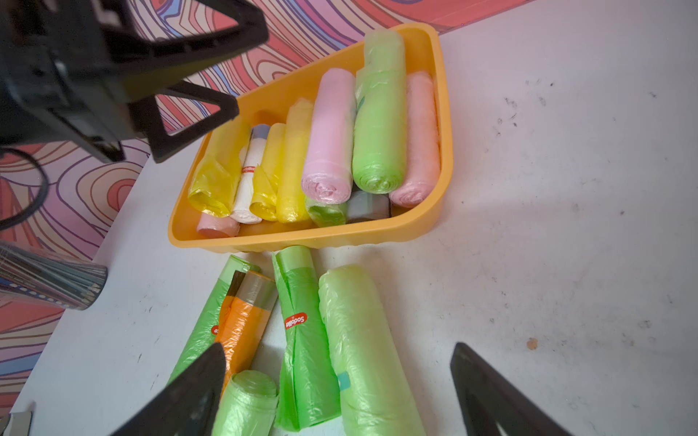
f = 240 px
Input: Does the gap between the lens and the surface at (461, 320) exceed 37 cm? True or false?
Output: false
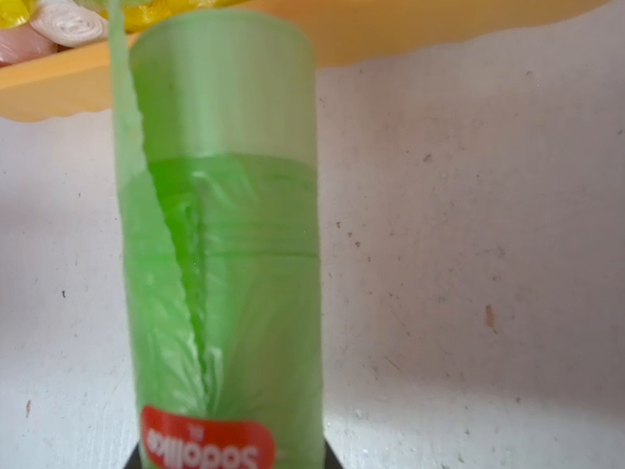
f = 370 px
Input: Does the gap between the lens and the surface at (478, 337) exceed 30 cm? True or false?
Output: false
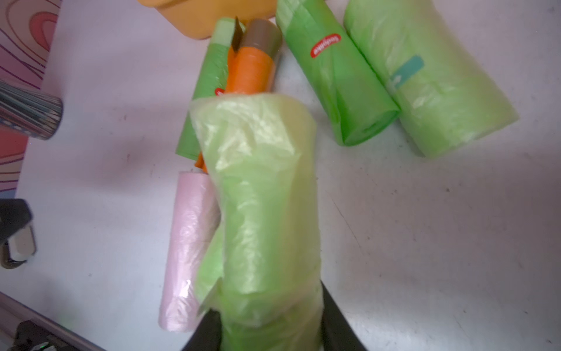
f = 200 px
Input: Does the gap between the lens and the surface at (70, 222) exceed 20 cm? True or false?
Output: true
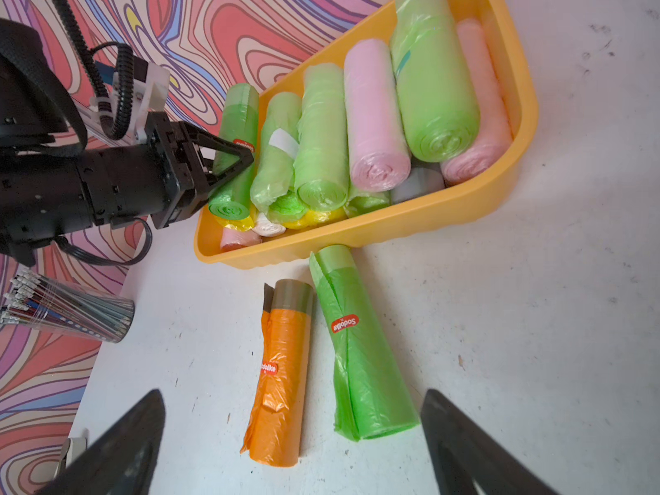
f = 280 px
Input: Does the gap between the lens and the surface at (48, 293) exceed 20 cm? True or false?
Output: true
